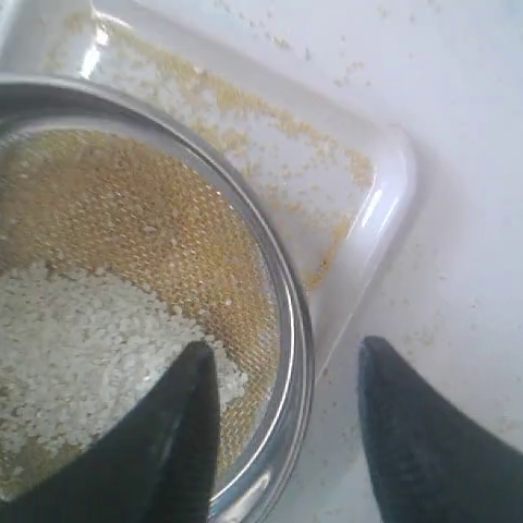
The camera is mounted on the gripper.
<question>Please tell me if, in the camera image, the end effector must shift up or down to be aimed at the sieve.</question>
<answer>up</answer>
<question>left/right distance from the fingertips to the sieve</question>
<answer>left by 106 mm</answer>
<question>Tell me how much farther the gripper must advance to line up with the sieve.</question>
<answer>126 mm</answer>
